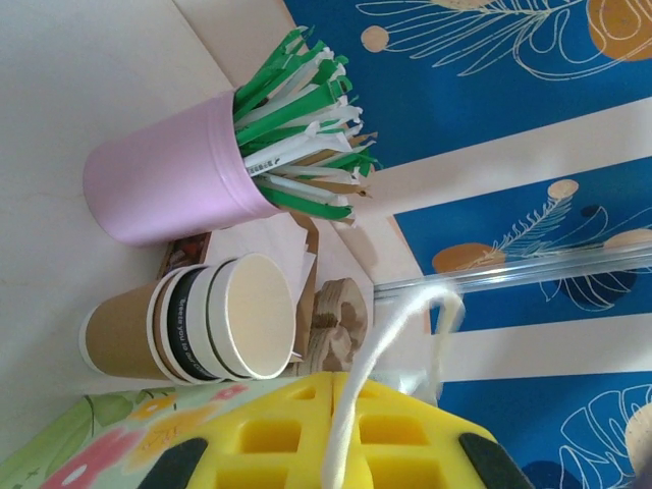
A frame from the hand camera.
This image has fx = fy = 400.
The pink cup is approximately 95 millimeters in width.
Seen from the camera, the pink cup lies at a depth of 307 millimeters.
